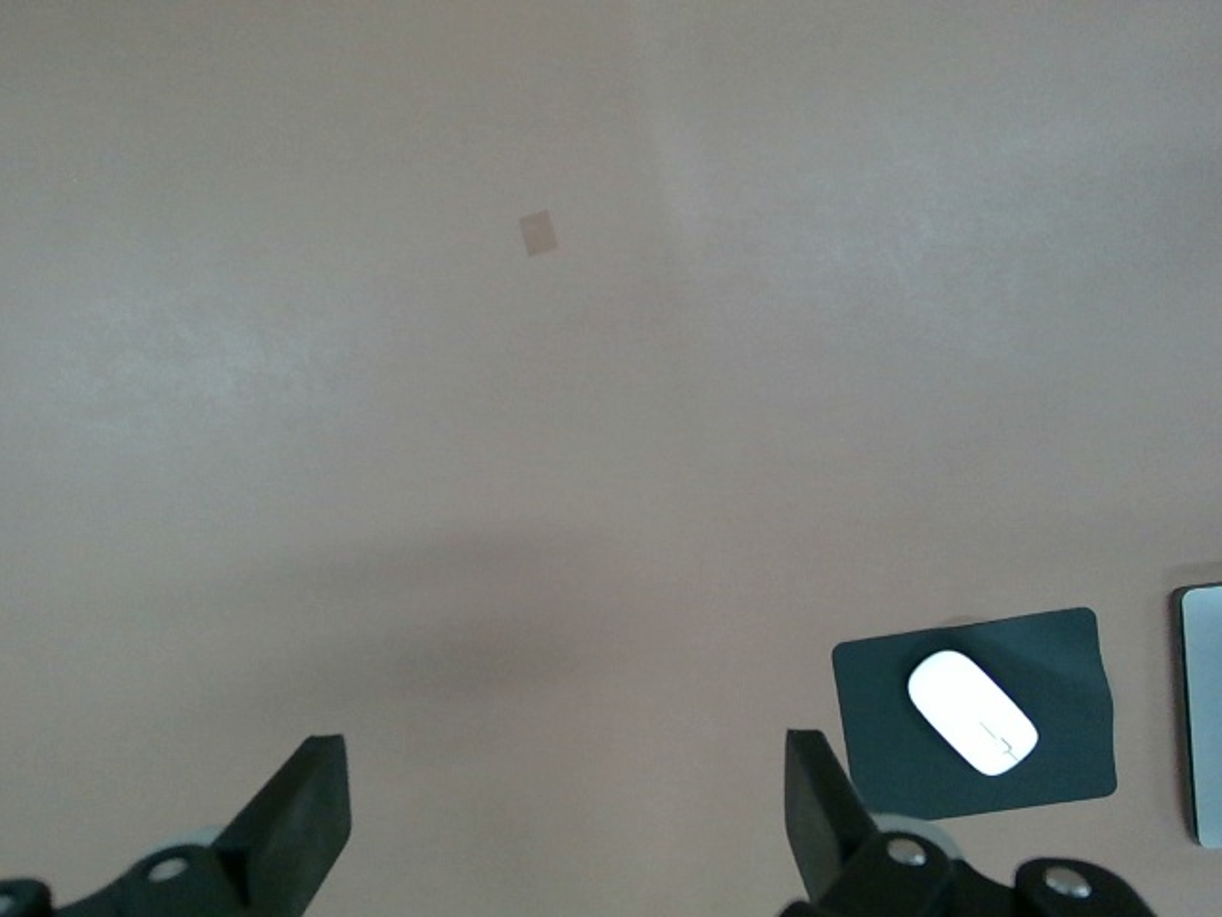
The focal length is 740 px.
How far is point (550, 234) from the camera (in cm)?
56.3
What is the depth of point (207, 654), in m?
0.62
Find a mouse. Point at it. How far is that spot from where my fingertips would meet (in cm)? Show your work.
Where the fingertips would meet: at (570, 746), depth ≈ 16.4 cm
Mouse: at (974, 715), depth ≈ 56.8 cm
Forward = object depth − fingertip depth = 56.8 − 16.4 = 40.4 cm
Right of the fingertips ≈ 28.7 cm
Down from the fingertips ≈ 13.0 cm
Distance = √(forward² + right² + down²) = √(40.4² + 28.7² + 13.0²) = 51.2 cm
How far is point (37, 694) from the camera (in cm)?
63.8
